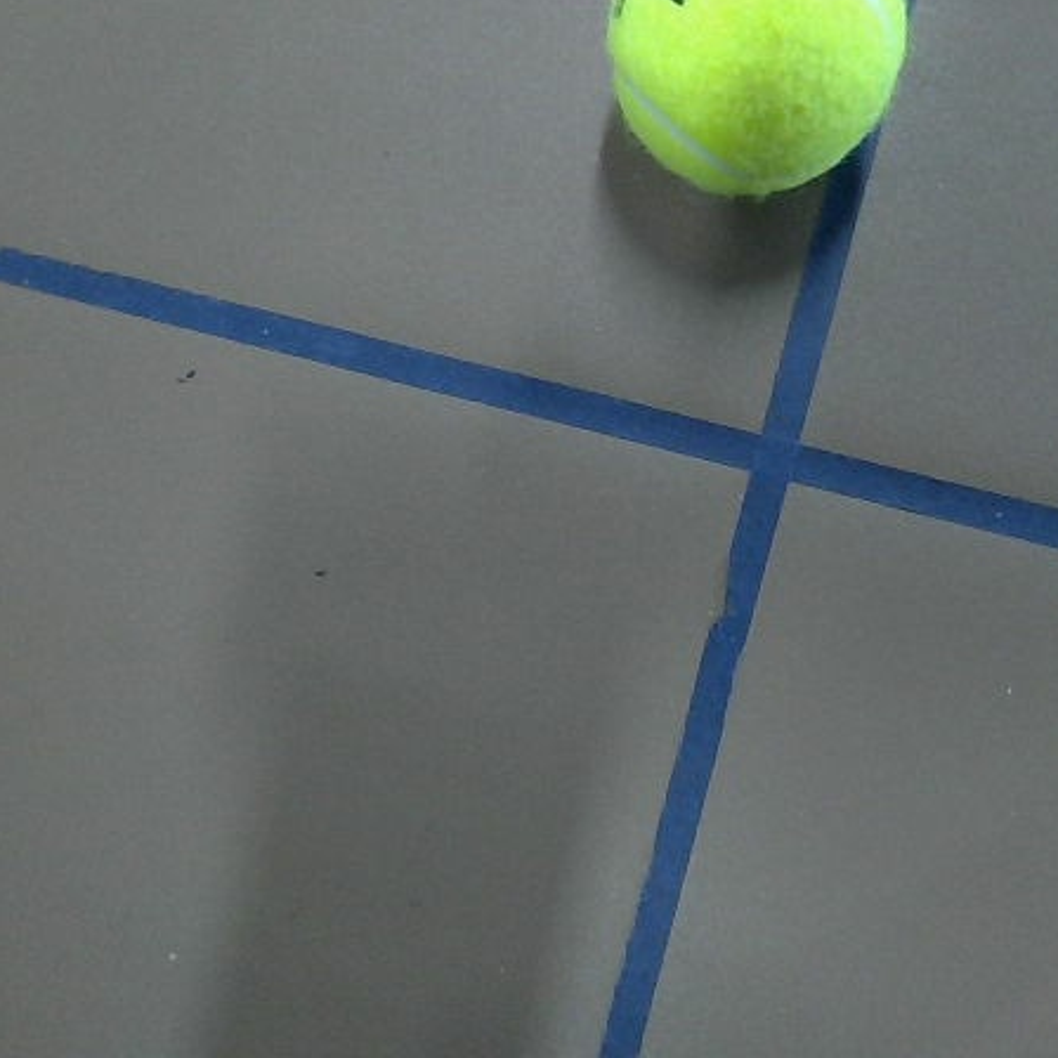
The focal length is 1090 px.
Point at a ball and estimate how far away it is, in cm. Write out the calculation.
Position in the image: (754, 41)
Opposite edges: (612, 60), (903, 60)
Apparent span = 903 - 612 = 291 px
Real span ≈ 6.4 cm
Depth = focal length × real span / apparent span = 1090 × 6.4 / 291 = 24.0 cm
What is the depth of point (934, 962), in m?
0.281
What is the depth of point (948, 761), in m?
0.281
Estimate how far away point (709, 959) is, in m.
0.286
